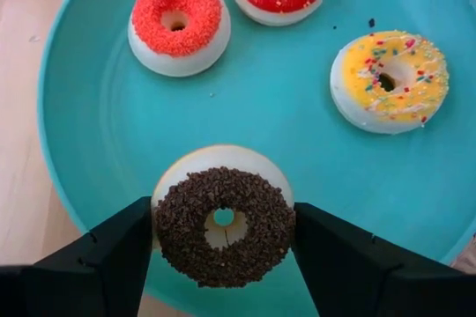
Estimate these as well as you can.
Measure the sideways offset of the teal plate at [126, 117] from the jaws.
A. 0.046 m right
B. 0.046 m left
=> B
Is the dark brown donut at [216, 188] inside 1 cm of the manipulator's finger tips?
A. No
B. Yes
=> A
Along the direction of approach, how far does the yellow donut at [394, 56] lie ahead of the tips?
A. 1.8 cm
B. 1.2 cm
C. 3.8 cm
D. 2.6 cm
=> C
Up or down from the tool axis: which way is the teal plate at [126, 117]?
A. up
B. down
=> A
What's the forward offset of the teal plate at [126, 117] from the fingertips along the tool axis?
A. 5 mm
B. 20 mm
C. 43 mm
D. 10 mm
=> C
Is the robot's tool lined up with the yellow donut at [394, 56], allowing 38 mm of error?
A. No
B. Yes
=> A
